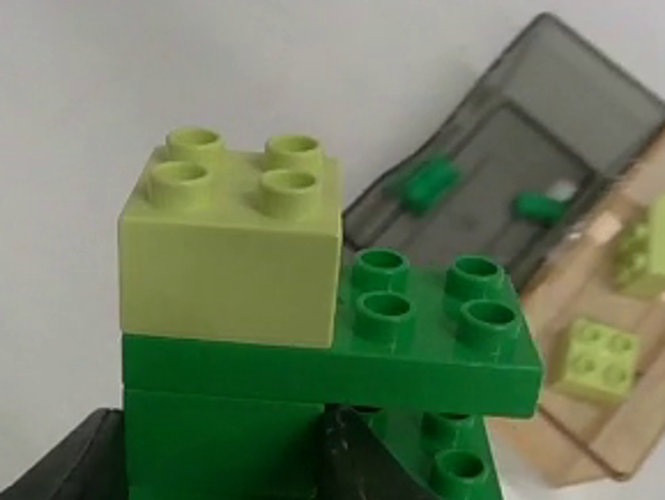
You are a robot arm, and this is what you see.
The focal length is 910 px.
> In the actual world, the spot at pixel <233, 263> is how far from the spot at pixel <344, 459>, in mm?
32 mm
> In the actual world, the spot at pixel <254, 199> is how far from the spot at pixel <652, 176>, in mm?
379 mm
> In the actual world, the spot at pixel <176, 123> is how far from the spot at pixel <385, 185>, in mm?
112 mm
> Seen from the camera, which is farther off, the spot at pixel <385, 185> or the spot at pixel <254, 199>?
The spot at pixel <385, 185>
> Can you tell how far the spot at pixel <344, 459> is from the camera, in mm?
117 mm
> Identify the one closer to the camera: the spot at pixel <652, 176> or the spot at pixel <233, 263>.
The spot at pixel <233, 263>
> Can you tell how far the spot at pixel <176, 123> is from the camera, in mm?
469 mm
